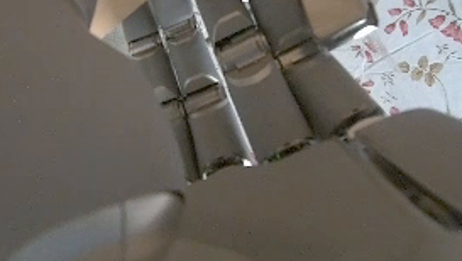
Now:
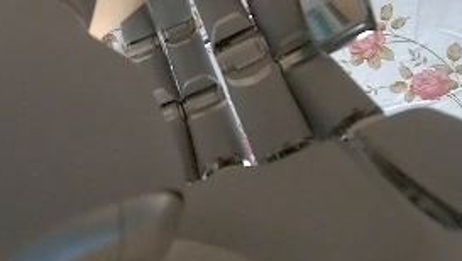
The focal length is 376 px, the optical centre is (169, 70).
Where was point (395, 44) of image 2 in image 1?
out of view
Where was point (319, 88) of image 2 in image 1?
on the gripper
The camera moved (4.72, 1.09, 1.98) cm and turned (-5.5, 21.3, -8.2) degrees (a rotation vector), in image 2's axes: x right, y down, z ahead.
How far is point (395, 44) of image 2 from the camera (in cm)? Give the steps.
Match in image 1: out of view, so can't triangulate
Depth ≈ 55.8 cm
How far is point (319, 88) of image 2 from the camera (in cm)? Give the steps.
Match in image 1: it moves with the camera, so can't triangulate
Depth ≈ 10.6 cm
